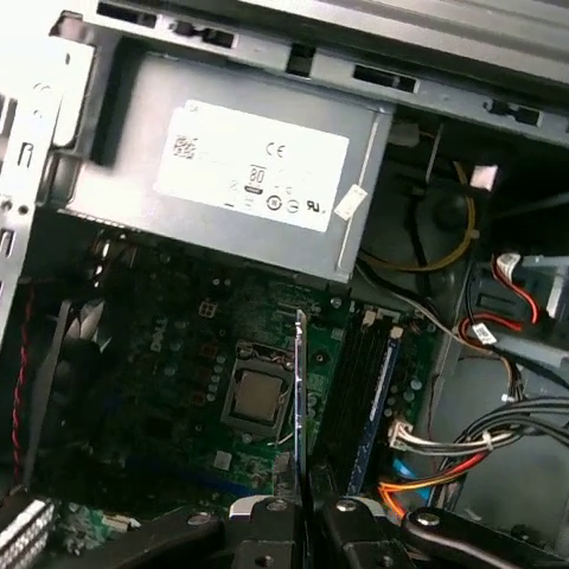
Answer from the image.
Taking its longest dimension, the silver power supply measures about 5 inches.
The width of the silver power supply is 3 inches.
